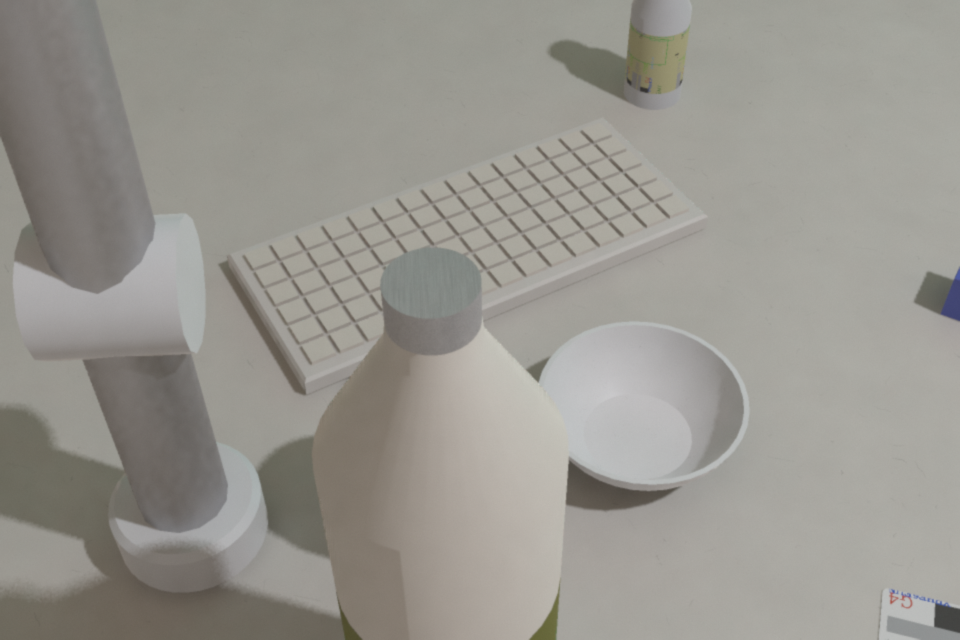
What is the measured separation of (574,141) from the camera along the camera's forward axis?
0.87m

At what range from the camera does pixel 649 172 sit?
0.84 m

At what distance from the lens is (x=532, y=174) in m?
0.85

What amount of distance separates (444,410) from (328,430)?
0.174ft

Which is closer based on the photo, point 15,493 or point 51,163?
point 51,163

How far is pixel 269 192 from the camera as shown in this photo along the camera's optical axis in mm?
860

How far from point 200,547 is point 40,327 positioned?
0.551ft

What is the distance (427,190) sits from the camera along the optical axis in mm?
833

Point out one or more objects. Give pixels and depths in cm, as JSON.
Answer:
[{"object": "bowl", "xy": [646, 404], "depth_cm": 71.5}]

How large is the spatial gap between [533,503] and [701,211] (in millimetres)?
473

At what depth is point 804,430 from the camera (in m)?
0.70

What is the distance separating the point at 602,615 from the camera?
0.62 metres

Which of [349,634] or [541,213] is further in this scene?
[541,213]

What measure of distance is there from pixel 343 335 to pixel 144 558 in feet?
0.63

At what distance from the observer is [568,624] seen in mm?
619

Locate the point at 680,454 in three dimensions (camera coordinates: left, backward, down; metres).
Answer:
(-0.116, -0.689, 0.078)

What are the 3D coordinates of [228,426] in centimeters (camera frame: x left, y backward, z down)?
(15.0, -71.2, 6.4)

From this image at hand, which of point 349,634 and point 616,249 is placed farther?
point 616,249
